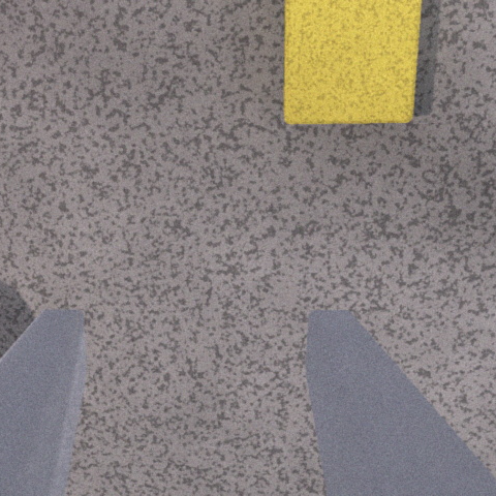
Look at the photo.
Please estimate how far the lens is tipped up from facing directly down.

22°

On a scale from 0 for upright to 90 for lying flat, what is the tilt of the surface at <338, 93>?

90°

